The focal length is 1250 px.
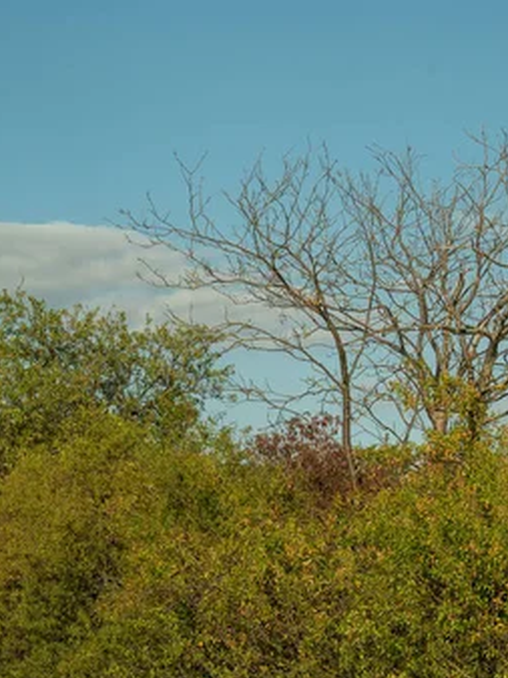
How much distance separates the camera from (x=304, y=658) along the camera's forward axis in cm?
1310

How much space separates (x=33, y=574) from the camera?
16.8 metres

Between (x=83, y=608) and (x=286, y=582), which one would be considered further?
(x=83, y=608)

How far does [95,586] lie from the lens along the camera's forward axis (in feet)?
53.8

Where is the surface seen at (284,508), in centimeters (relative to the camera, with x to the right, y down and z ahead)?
(38, 214, 1562)

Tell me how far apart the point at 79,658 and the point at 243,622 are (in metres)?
2.97

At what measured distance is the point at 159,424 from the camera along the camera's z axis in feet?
113

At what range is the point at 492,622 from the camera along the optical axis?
11003mm

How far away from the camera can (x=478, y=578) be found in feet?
36.9

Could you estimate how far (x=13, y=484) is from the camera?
18214mm

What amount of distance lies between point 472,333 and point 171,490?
4841mm

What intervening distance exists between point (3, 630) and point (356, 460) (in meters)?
5.46

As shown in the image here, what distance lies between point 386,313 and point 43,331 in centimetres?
2083

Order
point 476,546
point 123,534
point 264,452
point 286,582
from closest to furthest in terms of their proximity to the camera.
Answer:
point 476,546, point 286,582, point 123,534, point 264,452

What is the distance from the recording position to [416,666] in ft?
38.2

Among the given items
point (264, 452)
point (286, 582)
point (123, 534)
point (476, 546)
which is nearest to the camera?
point (476, 546)

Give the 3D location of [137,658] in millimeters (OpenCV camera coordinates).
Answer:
(-1423, 3904, 15049)

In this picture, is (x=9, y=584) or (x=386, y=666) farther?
(x=9, y=584)

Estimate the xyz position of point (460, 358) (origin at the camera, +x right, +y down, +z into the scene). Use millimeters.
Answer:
(2978, 275, 17893)

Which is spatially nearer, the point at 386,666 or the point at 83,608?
the point at 386,666

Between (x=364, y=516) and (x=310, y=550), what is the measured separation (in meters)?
0.76

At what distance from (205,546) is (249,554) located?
1.07m

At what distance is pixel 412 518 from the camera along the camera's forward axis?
12007 mm
